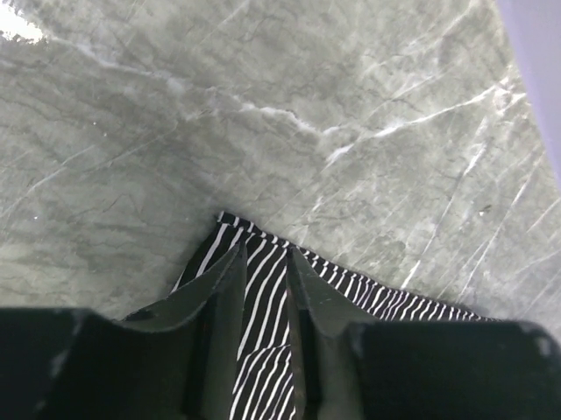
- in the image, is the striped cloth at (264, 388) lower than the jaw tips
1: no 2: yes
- 2
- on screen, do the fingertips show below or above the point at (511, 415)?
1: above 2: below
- 1
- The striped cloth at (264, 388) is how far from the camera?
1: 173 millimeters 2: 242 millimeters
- 2
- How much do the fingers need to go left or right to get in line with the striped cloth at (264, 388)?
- left by 4 millimeters
